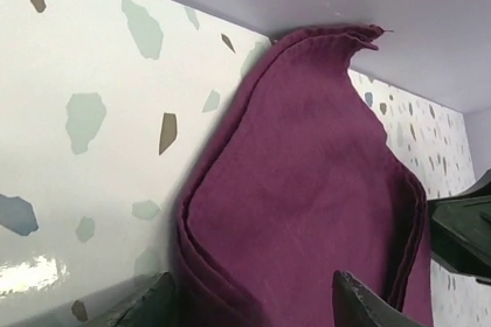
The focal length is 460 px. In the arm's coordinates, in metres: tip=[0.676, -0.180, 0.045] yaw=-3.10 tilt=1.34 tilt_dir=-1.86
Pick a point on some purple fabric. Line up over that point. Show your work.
Purple fabric: pixel (298, 194)
Spot straight below the gripper: (235, 280)
Offset right in the picture ≈ 0.061 m
Offset up in the picture ≈ 0.052 m
Picture right, in the arm's axes = (cos(yaw), sin(yaw)) = (cos(-3.10), sin(-3.10)) = (-0.999, -0.042)
Picture up, in the arm's axes = (-sin(yaw), cos(yaw)) = (0.042, -0.999)
Move = offset right × picture right + offset up × picture up = 0.061 × (-0.999, -0.042) + 0.052 × (0.042, -0.999) = (-0.059, -0.055) m
New position = tip + move = (0.676, -0.180) + (-0.059, -0.055) = (0.617, -0.235) m
Length of the move = √((-0.059)² + (-0.055)²) = 0.081 m
Lined up before the move (within 0.02 m)? 0.081 ≥ 0.02, so no
